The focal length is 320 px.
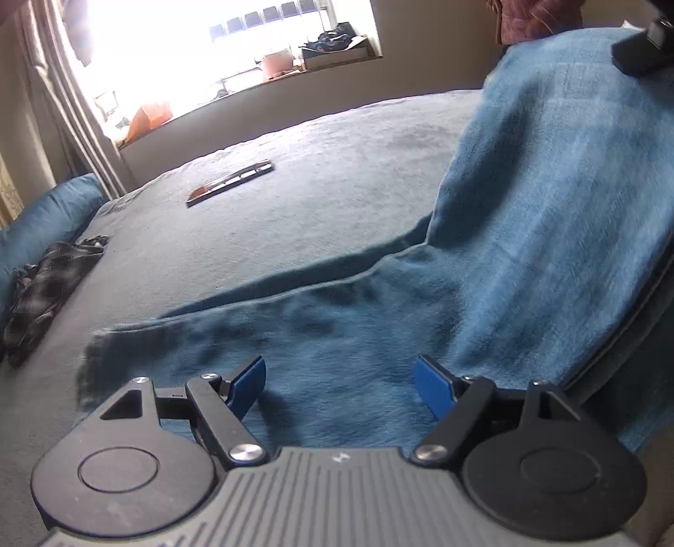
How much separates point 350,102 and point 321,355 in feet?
4.88

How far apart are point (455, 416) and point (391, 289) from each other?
112 millimetres

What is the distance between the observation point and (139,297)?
1.005ft

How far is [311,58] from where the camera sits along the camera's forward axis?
4.306ft

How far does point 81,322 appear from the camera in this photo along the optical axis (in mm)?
303

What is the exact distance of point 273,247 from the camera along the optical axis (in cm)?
31.0

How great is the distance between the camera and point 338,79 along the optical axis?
126.3cm

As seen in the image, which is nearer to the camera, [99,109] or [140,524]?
[140,524]

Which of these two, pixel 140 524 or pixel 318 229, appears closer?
pixel 140 524

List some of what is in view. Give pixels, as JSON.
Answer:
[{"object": "blue pillow", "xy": [46, 215]}, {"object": "black block", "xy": [636, 51]}, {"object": "plaid garment", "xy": [46, 286]}, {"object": "grey-blue bed", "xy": [316, 160]}, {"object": "window sill", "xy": [253, 84]}]

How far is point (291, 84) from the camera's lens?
1243 millimetres

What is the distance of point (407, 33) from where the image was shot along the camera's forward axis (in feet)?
3.83

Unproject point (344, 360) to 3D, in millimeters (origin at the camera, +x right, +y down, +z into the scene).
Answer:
(1, 36, 156)

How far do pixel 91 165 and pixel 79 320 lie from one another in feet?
4.13

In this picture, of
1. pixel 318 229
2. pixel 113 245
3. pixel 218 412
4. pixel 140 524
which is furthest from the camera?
pixel 113 245

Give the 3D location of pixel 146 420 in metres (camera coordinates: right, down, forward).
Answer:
(-0.051, 0.034, 0.065)

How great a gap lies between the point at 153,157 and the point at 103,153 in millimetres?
280

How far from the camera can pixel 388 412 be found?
13.3cm
